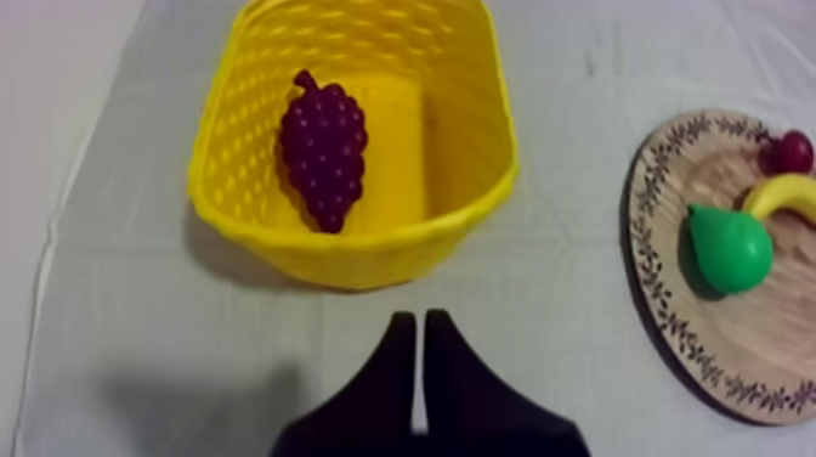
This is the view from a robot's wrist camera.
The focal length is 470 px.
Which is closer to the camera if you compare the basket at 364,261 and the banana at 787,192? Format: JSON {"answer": "basket"}
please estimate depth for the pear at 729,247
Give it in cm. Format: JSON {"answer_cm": 29.8}
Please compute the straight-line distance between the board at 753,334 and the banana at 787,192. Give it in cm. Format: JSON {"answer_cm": 14.3}
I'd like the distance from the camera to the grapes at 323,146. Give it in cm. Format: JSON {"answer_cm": 33.6}
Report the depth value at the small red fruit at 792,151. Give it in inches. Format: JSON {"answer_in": 13.8}
